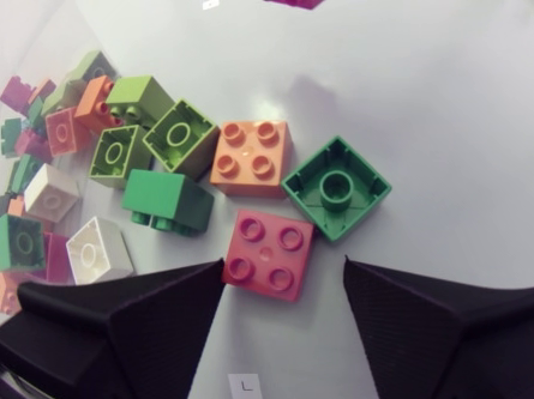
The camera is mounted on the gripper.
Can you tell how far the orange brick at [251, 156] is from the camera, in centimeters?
11.8
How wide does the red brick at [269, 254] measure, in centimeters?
3.2
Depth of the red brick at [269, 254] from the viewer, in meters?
0.104
